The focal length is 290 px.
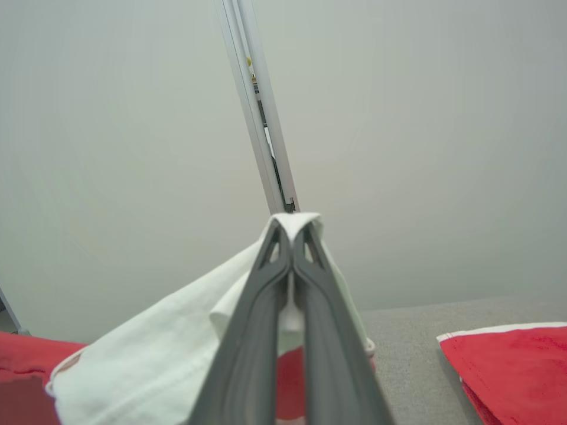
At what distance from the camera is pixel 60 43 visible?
69.5 cm

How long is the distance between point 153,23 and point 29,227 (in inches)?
26.86

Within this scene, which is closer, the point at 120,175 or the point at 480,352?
the point at 480,352

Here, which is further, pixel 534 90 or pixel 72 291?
pixel 72 291

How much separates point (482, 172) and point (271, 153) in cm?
47.9

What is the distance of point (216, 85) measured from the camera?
674mm

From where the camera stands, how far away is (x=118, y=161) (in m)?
0.76

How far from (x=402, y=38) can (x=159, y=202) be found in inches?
27.16

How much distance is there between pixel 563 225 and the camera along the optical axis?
612 millimetres

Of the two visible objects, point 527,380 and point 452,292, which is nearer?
point 527,380

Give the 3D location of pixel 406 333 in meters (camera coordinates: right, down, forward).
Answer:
(0.177, 0.175, 0.410)

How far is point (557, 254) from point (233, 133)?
2.660ft

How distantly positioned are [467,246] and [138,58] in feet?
2.93

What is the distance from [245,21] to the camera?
2.059 feet

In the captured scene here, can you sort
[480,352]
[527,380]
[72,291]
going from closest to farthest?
1. [527,380]
2. [480,352]
3. [72,291]

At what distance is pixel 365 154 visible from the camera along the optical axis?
661mm

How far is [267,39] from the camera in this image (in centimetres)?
63.5

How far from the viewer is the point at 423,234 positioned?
681 mm

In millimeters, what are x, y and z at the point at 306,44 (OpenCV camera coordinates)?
(51, -366, 623)

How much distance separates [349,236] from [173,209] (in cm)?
46.2

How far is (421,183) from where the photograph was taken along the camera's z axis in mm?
653

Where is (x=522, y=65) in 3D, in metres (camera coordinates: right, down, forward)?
(0.486, -0.299, 0.550)

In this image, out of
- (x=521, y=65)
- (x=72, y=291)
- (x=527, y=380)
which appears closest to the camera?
(x=527, y=380)
